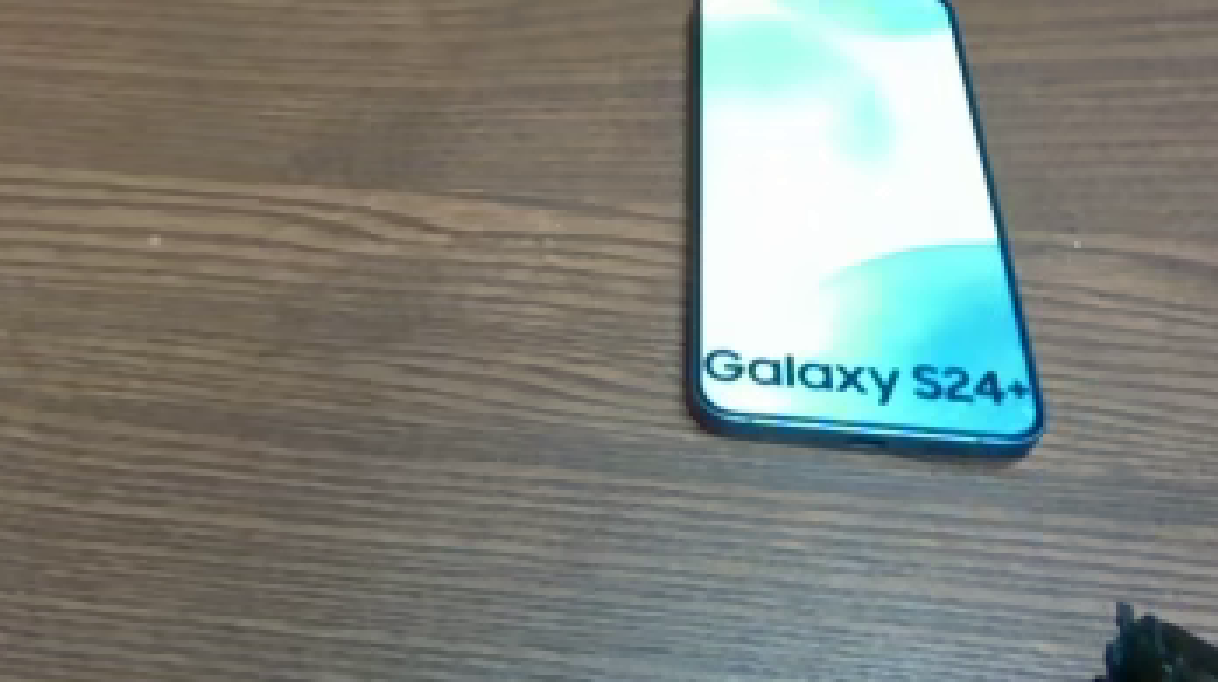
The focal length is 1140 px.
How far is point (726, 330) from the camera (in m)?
0.257
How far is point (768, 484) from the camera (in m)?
0.241
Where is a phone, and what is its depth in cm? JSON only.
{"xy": [859, 330], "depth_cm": 25.6}
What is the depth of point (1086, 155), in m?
0.304
